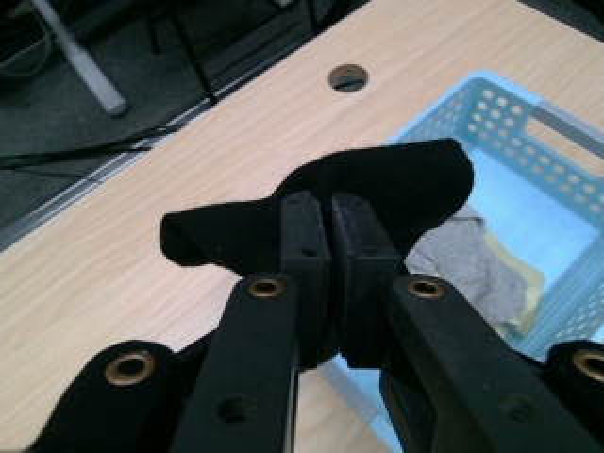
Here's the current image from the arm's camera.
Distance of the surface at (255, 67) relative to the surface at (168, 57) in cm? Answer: approximately 35.6 cm
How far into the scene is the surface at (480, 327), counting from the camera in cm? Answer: approximately 6.6 cm
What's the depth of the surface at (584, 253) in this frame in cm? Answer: approximately 38.2 cm
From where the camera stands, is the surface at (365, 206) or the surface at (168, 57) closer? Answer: the surface at (365, 206)
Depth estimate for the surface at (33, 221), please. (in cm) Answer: approximately 124.4 cm
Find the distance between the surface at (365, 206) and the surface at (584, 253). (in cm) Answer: approximately 36.8 cm
